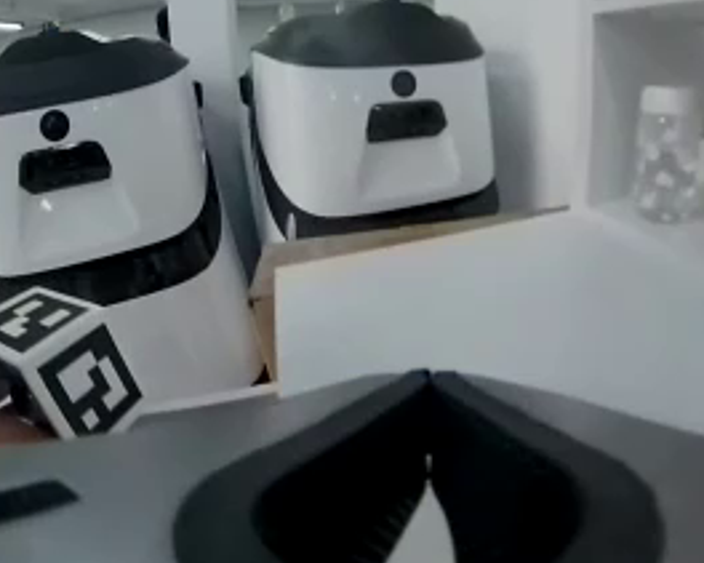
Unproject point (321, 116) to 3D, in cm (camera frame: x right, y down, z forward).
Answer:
(-6.5, -30.1, 70.5)

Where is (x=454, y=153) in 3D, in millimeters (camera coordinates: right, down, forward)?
(210, -262, 780)

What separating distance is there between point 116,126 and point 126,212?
0.163 meters

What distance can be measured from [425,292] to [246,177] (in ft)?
4.032

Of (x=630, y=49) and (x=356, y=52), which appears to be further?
(x=356, y=52)

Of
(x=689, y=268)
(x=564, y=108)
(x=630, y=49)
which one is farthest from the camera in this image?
(x=564, y=108)

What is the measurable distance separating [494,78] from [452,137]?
40.4 cm

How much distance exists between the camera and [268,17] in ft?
15.051

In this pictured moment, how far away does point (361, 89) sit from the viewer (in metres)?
0.683

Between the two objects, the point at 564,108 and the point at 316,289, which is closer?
the point at 316,289

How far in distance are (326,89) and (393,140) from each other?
0.165 meters

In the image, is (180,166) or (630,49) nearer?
(630,49)

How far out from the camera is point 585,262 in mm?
339

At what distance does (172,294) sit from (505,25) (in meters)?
1.046

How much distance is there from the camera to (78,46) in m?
0.598

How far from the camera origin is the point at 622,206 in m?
0.396

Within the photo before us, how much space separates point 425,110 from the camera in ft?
2.380

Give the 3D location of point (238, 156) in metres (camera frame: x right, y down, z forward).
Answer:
(-0.416, -0.430, 1.394)

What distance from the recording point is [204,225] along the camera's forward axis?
2.871 ft

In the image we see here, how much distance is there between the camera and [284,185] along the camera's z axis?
0.812m

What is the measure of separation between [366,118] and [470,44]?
29.4 cm

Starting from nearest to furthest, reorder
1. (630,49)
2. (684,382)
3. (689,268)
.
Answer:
1. (684,382)
2. (689,268)
3. (630,49)

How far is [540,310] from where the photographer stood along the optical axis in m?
0.298
